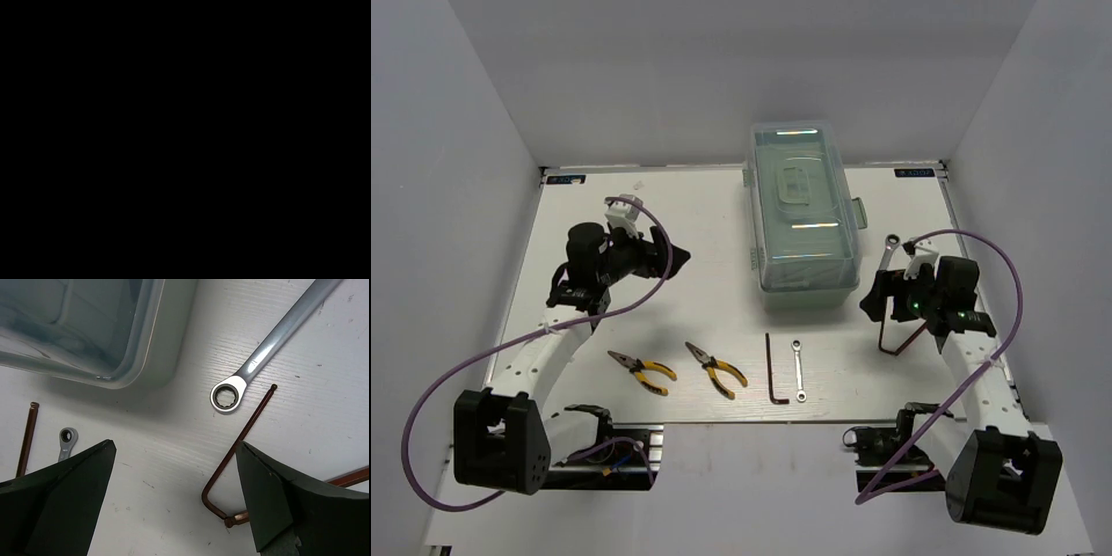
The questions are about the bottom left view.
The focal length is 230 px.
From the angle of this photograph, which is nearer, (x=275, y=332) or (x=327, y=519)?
(x=327, y=519)

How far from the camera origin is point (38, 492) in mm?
73

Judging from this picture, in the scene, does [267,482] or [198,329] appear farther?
[198,329]

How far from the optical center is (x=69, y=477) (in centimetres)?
9.2

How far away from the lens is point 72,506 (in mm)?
95

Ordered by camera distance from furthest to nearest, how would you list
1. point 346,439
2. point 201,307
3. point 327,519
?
1. point 201,307
2. point 346,439
3. point 327,519

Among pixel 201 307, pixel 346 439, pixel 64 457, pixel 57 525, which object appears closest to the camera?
pixel 57 525

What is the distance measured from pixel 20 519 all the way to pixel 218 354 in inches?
8.55

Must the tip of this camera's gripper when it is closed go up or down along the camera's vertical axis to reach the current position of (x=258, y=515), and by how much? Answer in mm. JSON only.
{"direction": "down", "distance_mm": 29}

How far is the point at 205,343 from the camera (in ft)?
0.797

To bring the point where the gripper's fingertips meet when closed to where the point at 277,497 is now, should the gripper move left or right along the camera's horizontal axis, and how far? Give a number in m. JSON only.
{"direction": "right", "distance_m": 0.042}

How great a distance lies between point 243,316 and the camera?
0.233m

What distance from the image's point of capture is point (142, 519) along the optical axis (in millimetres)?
262

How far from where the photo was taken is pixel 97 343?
13.9 cm

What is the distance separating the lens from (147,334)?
14.6cm

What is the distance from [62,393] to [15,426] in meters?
0.091

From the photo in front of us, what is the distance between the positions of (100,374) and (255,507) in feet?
0.400

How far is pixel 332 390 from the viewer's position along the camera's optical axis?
0.696 ft

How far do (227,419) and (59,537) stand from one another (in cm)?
18.4

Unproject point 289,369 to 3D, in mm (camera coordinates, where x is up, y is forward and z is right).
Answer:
(51, 222, 103)

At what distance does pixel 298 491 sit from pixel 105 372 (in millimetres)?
126

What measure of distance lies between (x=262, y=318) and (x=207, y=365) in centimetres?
7.2

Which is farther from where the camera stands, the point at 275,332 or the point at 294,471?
the point at 275,332

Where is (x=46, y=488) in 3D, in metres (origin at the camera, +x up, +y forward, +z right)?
(-0.023, 0.077, -0.048)

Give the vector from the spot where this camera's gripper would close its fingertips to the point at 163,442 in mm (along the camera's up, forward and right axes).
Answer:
(-7, 106, -18)

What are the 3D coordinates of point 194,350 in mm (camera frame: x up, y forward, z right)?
(77, 246, 11)

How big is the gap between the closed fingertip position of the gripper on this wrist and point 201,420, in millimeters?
99
